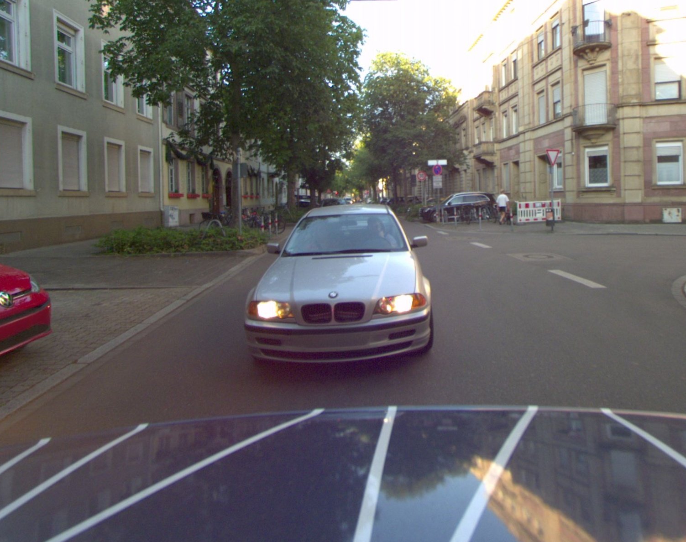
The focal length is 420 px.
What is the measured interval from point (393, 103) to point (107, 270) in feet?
90.7

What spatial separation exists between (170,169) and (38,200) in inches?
381

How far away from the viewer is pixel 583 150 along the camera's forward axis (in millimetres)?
17038

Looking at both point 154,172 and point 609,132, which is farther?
point 154,172

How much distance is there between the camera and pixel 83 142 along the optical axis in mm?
15195

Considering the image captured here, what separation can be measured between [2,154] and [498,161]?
25.6 m

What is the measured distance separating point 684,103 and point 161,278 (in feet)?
64.7

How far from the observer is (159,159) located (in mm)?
20799

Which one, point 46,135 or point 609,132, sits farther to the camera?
point 609,132

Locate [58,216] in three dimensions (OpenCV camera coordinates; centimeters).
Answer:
(-886, -185, 1434)

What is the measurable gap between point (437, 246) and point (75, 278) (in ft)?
30.7

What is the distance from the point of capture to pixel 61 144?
47.4 feet

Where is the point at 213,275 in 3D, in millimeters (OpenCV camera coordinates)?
(-2791, 35, 9916)

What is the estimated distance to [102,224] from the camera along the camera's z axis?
16639 mm

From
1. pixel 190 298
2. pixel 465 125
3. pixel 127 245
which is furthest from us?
pixel 465 125

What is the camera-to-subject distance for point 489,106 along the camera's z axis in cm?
2661

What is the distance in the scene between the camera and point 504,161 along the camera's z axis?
26.4 metres

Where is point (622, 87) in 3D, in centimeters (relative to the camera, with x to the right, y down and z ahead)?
(1195, -765, 1533)

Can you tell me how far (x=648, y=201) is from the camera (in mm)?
15894

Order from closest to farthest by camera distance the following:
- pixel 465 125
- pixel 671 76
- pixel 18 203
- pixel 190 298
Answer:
pixel 190 298 < pixel 18 203 < pixel 671 76 < pixel 465 125

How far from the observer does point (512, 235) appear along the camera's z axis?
1630 cm

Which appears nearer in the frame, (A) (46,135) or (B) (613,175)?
(A) (46,135)

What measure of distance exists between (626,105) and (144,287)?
18475 mm
